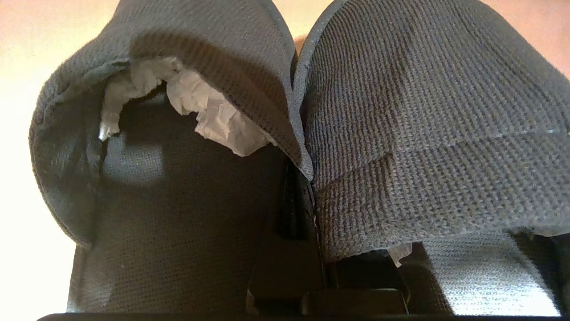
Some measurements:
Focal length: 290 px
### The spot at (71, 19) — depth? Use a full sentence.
Looking through the camera, the spot at (71, 19) is about 21.2 centimeters away.

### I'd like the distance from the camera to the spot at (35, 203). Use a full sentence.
The range from the camera to the spot at (35, 203) is 20.7 centimeters.

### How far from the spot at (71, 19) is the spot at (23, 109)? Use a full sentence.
Measured in 3D, the distance from the spot at (23, 109) to the spot at (71, 19) is 7.4 centimeters.

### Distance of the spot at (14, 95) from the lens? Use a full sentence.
In camera coordinates, the spot at (14, 95) has a depth of 20.5 centimeters.

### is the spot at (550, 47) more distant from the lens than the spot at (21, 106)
yep

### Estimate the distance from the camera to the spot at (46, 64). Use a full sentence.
In this image, the depth of the spot at (46, 64) is roughly 20.9 centimeters.

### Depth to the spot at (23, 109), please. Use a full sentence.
Measured from the camera, the spot at (23, 109) is 20.6 centimeters away.

